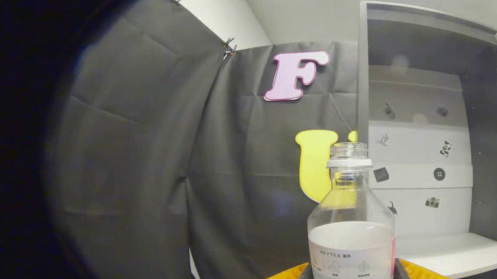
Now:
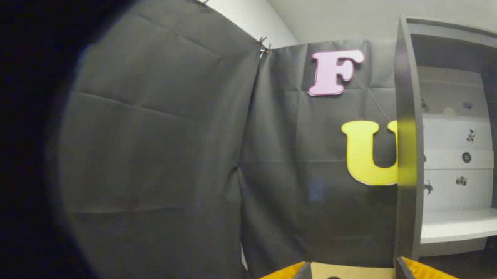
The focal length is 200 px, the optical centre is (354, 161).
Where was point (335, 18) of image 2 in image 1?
[313, 23]
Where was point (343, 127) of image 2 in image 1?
[298, 136]
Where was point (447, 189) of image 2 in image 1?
[414, 213]
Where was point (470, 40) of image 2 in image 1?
[446, 28]
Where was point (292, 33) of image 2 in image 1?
[267, 36]
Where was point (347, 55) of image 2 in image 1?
[310, 56]
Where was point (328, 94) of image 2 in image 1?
[285, 99]
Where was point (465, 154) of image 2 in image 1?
[438, 171]
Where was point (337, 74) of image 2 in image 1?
[297, 77]
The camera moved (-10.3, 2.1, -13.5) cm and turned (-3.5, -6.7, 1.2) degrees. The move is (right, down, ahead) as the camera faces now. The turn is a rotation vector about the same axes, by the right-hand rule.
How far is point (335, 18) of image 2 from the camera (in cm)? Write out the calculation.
Same point in image 1: (313, 23)
Lens distortion: too large to triangulate
Depth by eye ≈ 224.6 cm
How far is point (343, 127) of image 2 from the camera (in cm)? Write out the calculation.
Same point in image 1: (298, 136)
Lens distortion: too large to triangulate
Depth by eye ≈ 100.8 cm
